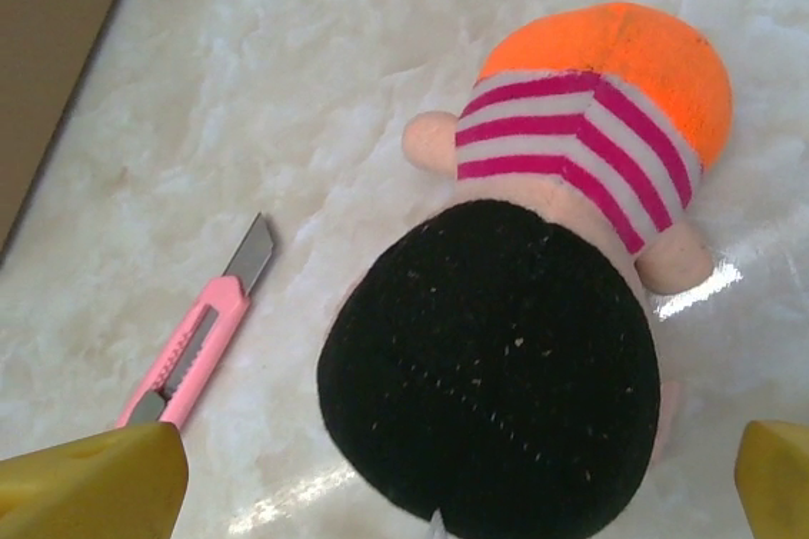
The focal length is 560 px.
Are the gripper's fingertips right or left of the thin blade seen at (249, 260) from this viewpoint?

right

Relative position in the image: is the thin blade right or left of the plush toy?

left

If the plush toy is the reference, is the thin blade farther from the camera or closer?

farther

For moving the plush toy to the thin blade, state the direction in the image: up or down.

up

